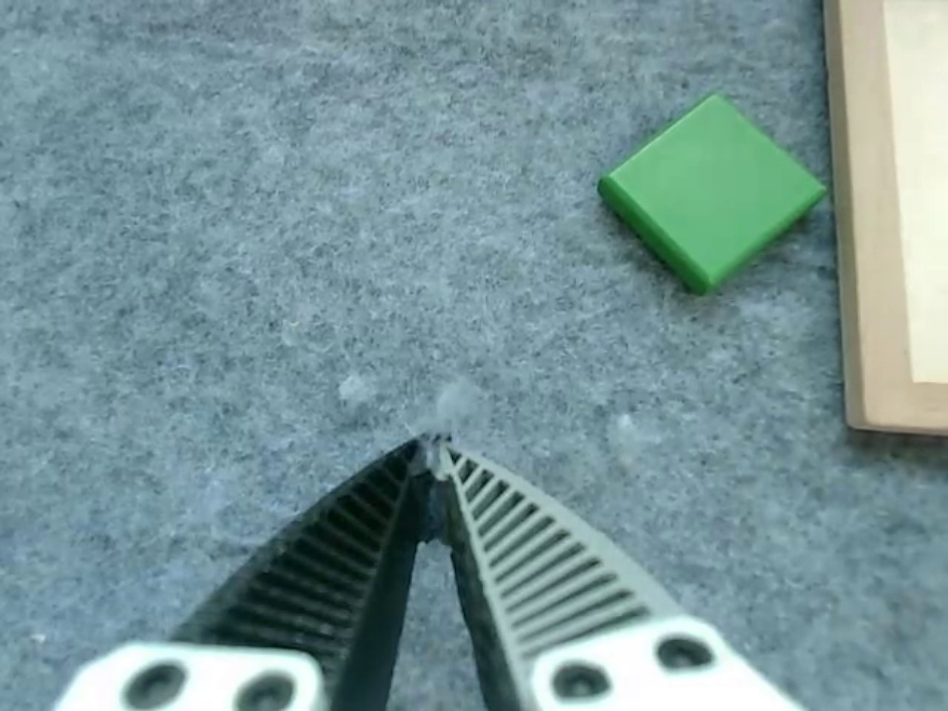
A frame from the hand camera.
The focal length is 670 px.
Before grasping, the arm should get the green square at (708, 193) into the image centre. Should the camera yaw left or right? right
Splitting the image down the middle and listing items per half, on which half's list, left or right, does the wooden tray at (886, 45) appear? right
